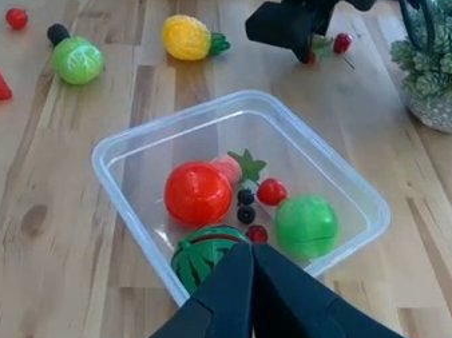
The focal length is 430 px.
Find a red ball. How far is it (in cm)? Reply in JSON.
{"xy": [198, 194], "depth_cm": 32.7}
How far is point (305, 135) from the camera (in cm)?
35.6
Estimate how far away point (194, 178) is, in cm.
33.2
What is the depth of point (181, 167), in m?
0.344
